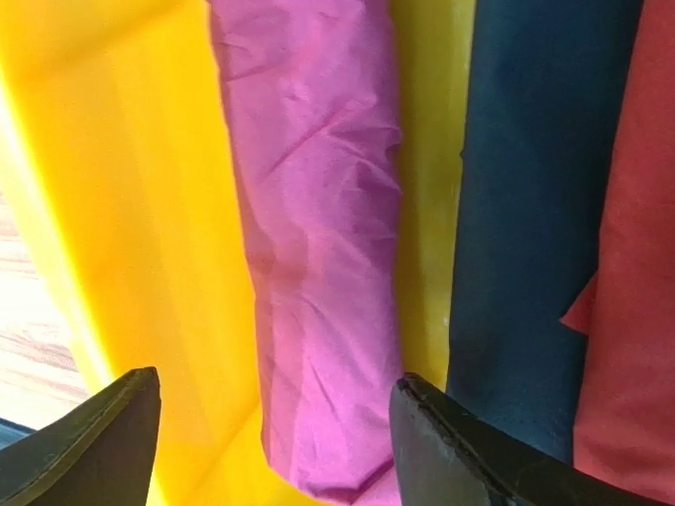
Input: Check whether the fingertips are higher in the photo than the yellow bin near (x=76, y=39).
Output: nope
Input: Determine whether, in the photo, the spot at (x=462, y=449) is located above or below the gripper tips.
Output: below
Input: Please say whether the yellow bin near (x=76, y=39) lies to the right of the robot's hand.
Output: nope
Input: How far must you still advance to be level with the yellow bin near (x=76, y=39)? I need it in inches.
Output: 1.2 in
